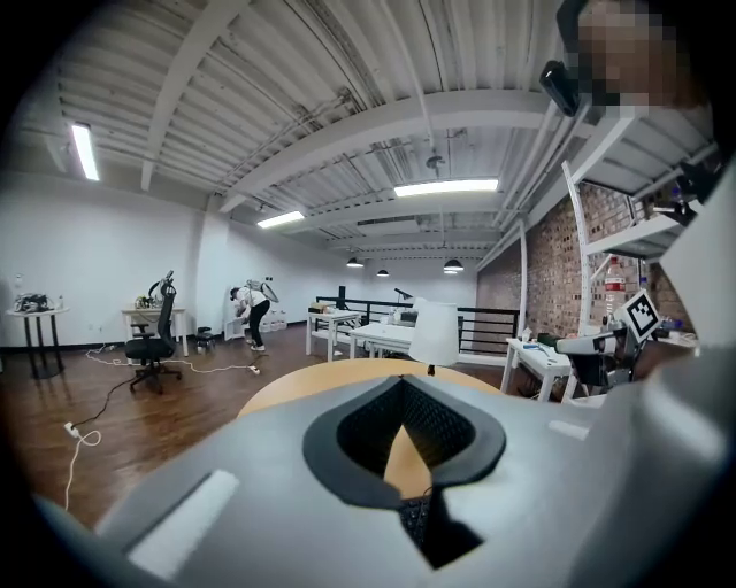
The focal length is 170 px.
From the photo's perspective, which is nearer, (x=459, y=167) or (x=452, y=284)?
(x=459, y=167)

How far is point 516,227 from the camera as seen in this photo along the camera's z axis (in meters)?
2.655

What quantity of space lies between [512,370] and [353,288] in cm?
515.7

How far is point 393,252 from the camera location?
18.466ft

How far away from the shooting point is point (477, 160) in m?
1.819

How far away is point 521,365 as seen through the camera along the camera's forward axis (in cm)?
228.5

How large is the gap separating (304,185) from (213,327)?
3465 millimetres

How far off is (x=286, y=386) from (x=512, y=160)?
3.283 meters

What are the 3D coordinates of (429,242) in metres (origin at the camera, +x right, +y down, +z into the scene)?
(1.590, -1.387, 4.653)

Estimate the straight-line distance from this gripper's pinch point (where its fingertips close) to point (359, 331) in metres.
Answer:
1.701

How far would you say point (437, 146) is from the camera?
1.734m

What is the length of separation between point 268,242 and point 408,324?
4.193 m

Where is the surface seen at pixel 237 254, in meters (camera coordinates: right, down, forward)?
(-3.159, -0.888, 3.428)

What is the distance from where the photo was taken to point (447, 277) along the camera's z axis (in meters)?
5.269

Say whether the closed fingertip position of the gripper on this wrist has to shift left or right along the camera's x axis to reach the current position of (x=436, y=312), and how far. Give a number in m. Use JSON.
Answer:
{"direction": "right", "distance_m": 0.176}

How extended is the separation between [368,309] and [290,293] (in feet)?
8.877

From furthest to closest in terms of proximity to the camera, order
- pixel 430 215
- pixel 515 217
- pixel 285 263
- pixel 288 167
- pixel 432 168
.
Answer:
pixel 285 263
pixel 430 215
pixel 515 217
pixel 288 167
pixel 432 168

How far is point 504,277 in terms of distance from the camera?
358.9cm

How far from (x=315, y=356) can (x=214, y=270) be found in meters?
2.800

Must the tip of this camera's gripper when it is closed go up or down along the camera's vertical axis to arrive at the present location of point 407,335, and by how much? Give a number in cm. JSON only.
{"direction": "down", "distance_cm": 37.7}

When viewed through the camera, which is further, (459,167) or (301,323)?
(301,323)

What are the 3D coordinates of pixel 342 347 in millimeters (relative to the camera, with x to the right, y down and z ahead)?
(-631, 1143, 3469)

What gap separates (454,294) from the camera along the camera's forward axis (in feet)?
16.997

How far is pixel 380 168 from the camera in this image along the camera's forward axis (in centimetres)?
230.0

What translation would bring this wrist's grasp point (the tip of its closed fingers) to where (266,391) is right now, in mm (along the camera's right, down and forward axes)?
(-432, 342, 466)

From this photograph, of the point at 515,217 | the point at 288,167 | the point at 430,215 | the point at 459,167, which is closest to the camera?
the point at 288,167

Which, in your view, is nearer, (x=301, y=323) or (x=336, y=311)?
(x=336, y=311)
